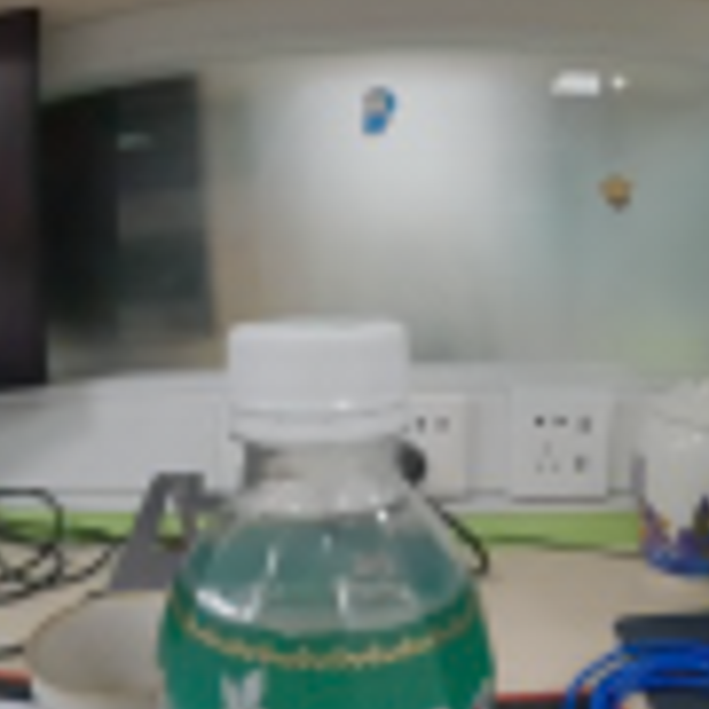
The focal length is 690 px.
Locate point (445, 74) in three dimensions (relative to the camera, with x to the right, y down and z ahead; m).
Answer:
(0.074, -0.231, 0.528)

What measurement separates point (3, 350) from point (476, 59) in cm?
44.5

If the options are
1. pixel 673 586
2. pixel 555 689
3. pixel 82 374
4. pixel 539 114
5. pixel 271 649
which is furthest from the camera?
pixel 82 374

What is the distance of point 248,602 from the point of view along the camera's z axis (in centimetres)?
9.2

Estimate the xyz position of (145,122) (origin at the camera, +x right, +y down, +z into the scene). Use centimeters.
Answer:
(-17.4, -20.4, 55.0)

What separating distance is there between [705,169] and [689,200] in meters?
0.033

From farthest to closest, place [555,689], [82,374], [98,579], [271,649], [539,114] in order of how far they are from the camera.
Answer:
1. [82,374]
2. [539,114]
3. [98,579]
4. [555,689]
5. [271,649]

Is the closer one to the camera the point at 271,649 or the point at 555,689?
the point at 271,649

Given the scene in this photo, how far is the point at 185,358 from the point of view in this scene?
57.5 centimetres

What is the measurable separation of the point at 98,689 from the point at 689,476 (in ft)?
1.248

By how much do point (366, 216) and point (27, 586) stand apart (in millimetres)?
395

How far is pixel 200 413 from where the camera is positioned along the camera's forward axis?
21.47 inches

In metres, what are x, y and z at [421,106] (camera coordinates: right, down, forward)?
(0.055, -0.203, 0.534)

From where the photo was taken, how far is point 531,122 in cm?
52.7

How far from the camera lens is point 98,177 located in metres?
0.559

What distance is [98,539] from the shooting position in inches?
21.93

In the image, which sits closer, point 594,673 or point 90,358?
point 594,673

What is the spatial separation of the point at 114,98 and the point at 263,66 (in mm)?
132

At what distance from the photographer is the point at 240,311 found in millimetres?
568

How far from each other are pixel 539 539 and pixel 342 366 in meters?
0.489

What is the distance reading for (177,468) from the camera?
0.555m

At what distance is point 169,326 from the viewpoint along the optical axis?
573 mm

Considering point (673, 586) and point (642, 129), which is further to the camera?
point (642, 129)
